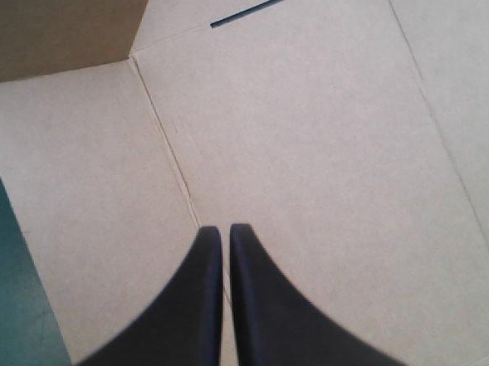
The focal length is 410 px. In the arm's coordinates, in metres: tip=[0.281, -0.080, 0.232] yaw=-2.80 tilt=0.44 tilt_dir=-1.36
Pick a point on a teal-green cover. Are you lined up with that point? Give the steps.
Teal-green cover: at (8, 328)
Spot straight below the gripper: (209, 211)
Gap right in the picture ≈ -0.136 m
Gap up in the picture ≈ -0.073 m
Picture right, in the arm's axes = (cos(yaw), sin(yaw)) = (cos(-2.80), sin(-2.80)) = (-0.942, -0.335)
Picture up, in the arm's axes = (-sin(yaw), cos(yaw)) = (0.335, -0.942)
Move = gap right * picture right + gap up * picture up = -0.136 * (-0.942, -0.335) + (-0.073) * (0.335, -0.942) = (0.104, 0.114) m
Goal = tip + move = (0.281, -0.080) + (0.104, 0.114) = (0.385, 0.034) m
Length of the move = sqrt(0.104^2 + 0.114^2) = 0.154 m
Lined up (within 0.02 m)? 0.154 >= 0.02, so no
